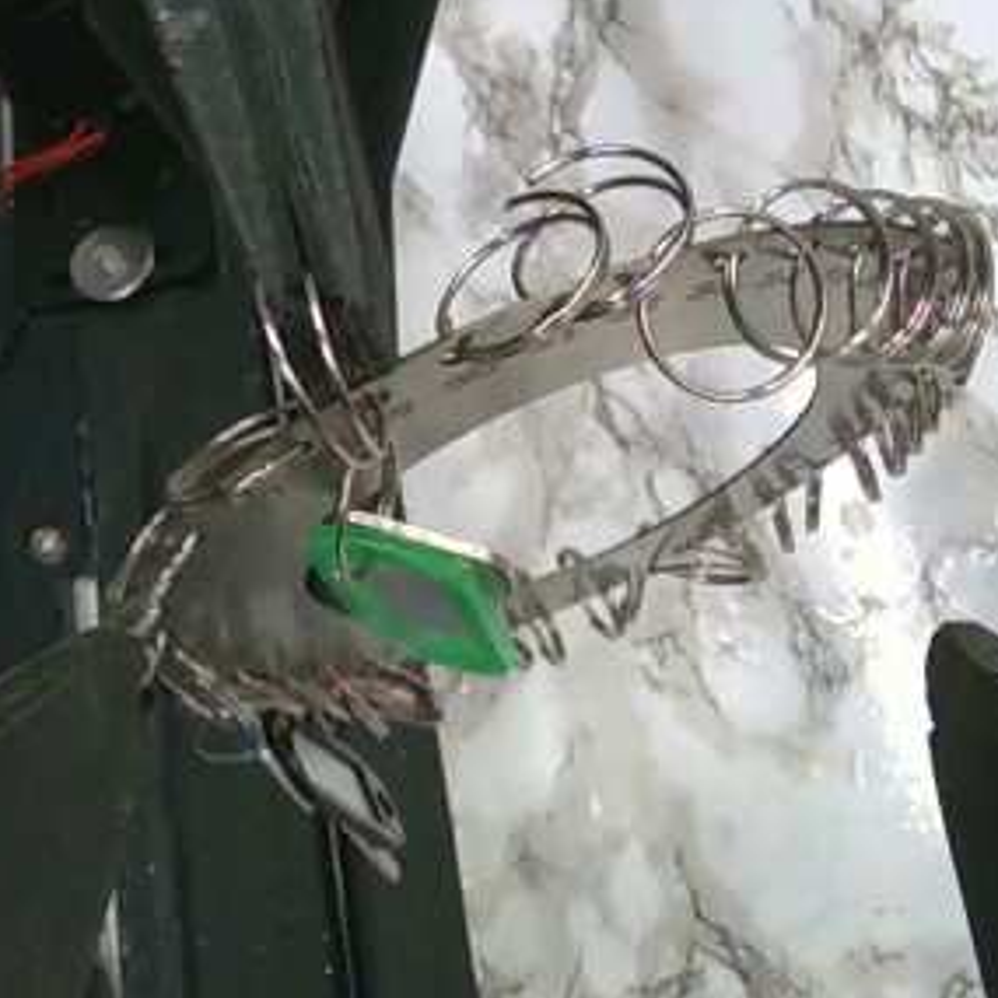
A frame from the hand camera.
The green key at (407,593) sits 16.9 cm from the camera.
